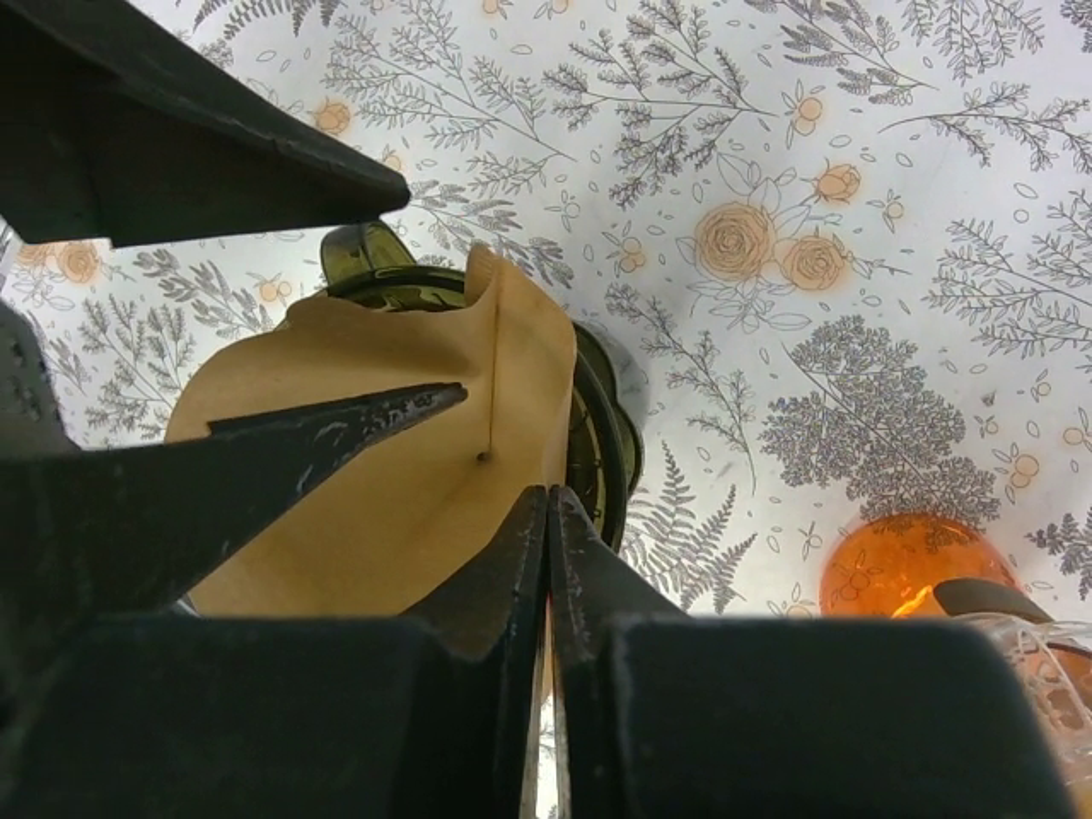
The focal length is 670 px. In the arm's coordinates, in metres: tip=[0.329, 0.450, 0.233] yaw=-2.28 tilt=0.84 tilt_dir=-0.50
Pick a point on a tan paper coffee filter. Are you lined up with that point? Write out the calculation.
Tan paper coffee filter: pixel (412, 511)
Going straight down, the gripper lands at: (643, 431)
Gap right in the image ≈ -0.035 m
Gap up in the image ≈ -0.004 m
Image right, in the arm's axes = (cos(yaw), sin(yaw)) = (cos(-2.28), sin(-2.28)) = (-0.651, -0.759)
Image up, in the arm's axes = (-sin(yaw), cos(yaw)) = (0.759, -0.651)
Move = gap right × image right + gap up × image up = -0.035 × (-0.651, -0.759) + (-0.004) × (0.759, -0.651) = (0.020, 0.029) m
Target = tip + move = (0.329, 0.450) + (0.020, 0.029) = (0.349, 0.479) m
Length of the move = √(0.020² + 0.029²) = 0.035 m
Lined up (within 0.02 m)? 0.035 ≥ 0.02, so no
